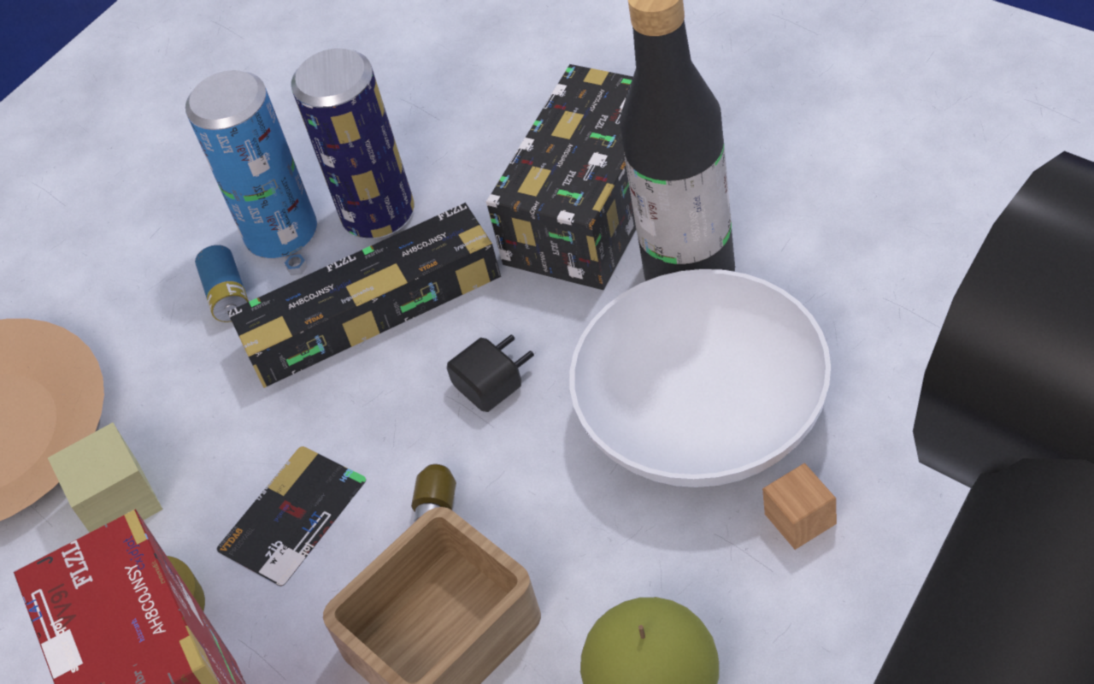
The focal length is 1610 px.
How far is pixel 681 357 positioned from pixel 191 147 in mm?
429

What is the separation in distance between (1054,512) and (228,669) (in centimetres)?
53.7

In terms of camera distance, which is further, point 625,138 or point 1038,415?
point 625,138

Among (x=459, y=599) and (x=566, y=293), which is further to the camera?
(x=566, y=293)

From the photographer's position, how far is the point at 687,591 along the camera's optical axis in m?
0.91

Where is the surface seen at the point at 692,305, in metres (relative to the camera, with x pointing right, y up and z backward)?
(0.091, 0.023, -1.007)

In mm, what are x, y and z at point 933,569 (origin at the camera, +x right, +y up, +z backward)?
(108, -63, -449)

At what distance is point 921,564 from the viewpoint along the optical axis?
2.940 feet

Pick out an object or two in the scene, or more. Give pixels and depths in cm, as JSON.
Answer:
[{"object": "battery", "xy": [220, 280], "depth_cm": 107.5}, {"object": "charger", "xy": [486, 373], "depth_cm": 99.2}]

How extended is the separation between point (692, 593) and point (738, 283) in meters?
0.20

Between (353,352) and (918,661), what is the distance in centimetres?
66.4

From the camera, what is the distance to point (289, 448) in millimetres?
1013

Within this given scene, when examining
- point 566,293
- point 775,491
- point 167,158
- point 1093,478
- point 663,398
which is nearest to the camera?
point 1093,478

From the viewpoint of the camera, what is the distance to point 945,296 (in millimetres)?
1008

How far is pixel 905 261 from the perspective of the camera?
3.380 feet

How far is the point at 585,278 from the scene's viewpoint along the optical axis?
1.05 metres

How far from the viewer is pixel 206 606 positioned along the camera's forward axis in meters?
0.95

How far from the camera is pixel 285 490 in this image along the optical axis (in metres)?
0.99
